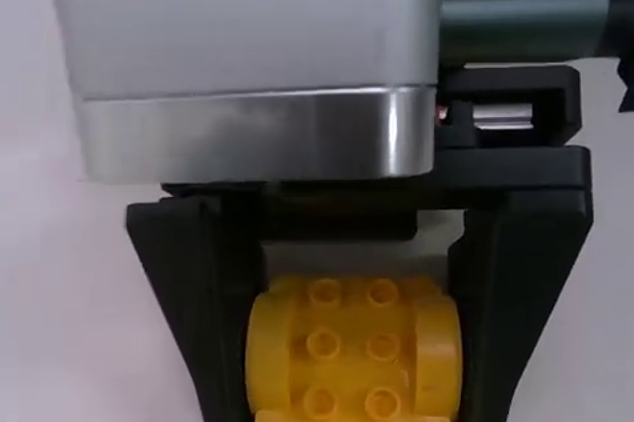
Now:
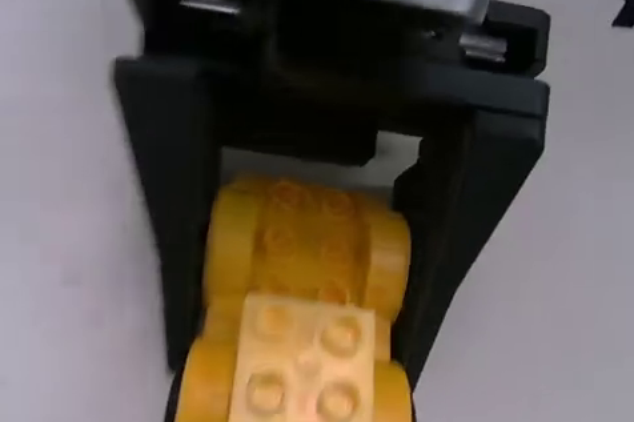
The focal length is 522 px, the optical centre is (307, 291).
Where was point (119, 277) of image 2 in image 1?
[157, 413]
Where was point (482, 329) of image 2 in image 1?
[555, 417]
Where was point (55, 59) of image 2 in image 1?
[86, 197]
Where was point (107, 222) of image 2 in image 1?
[142, 356]
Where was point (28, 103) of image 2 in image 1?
[65, 246]
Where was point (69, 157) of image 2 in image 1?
[104, 294]
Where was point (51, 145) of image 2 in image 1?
[87, 285]
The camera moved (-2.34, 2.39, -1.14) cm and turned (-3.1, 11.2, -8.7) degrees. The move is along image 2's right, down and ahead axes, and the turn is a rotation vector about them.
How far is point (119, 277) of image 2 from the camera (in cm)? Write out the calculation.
Same point in image 1: (157, 413)
Lens distortion: small
Corrected for the turn = (157, 413) rotated by (3.1, -11.2, 8.7) degrees = (25, 359)
Shift in x = 25 − 119 = -94 px
Pixels from centre = 25 − 307 = -282 px
Depth = (focal length × move right − pixels from centre × move ahead) / shift = (522 × (-2.34) − (-282) × (-1.14)) / (-94) = (-1221.48 − 321.48) / (-94) = -1542.96 / (-94) = 16.4 cm
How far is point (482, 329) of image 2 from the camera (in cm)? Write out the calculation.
Same point in image 1: (555, 417)
Lens distortion: small
Corrected for the turn = (555, 417) rotated by (3.1, -11.2, 8.7) degrees = (420, 406)
Shift in y = 406 − 329 = 77 px
Pixels from centre = 406 − 291 = 115 px
Depth = (focal length × move down − pixels from centre × move ahead) / shift = (522 × 2.39 − 115 × (-1.14)) / 77 = (1247.58 − (-131.1)) / 77 = 1378.68 / 77 = 17.9 cm
